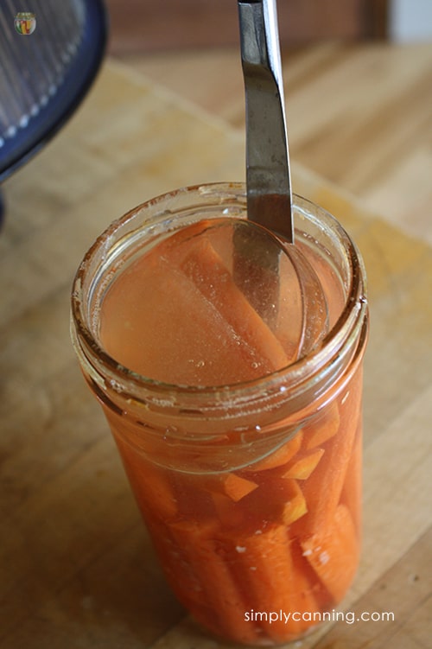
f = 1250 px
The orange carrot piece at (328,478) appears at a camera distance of 0.386 m.
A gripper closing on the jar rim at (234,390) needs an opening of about 0.085 m.
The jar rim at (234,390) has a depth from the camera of 0.343 m.
